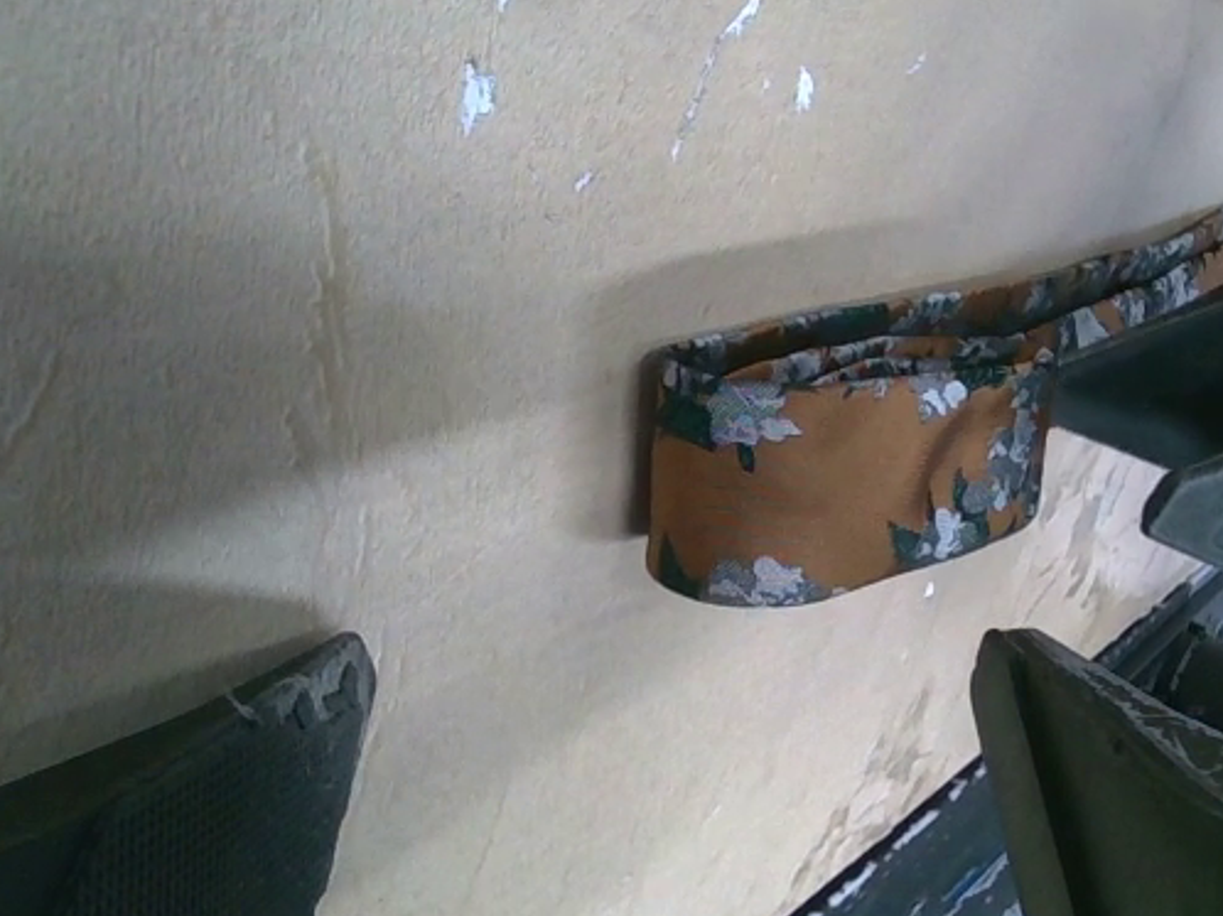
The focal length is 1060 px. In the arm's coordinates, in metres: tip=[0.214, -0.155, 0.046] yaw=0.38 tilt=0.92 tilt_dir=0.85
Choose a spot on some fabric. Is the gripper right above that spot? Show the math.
Fabric: at (850, 418)
Spot straight below the gripper: (510, 557)
Offset right in the picture ~ 0.045 m
Offset up in the picture ~ 0.020 m
Picture right, in the arm's axes = (cos(yaw), sin(yaw)) = (cos(0.38), sin(0.38)) = (0.929, 0.371)
Picture up, in the arm's axes = (-sin(yaw), cos(yaw)) = (-0.371, 0.929)
Move = offset right * picture right + offset up * picture up = 0.045 * (0.929, 0.371) + 0.020 * (-0.371, 0.929) = (0.034, 0.035) m
New position = tip + move = (0.214, -0.155) + (0.034, 0.035) = (0.248, -0.120) m
Distance to move = sqrt(0.034**2 + 0.035**2) = 0.049 m
Lined up (within 0.02 m)? 0.049 >= 0.02, so no
